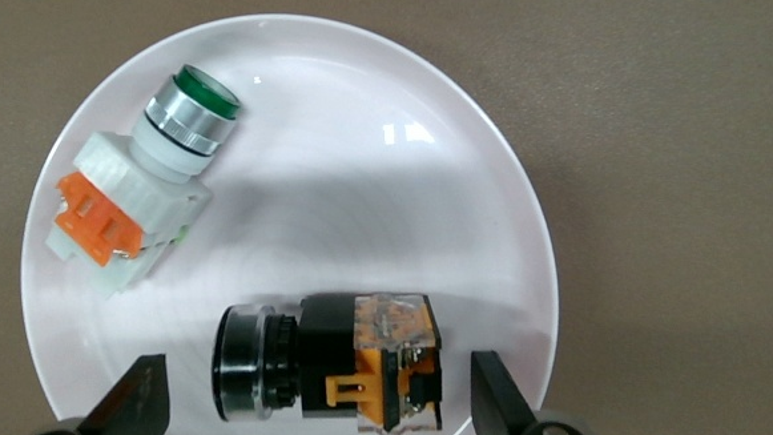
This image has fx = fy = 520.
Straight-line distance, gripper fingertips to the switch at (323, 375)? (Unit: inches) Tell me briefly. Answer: The switch at (323, 375) is located 0.6 in from the end effector's fingertips.
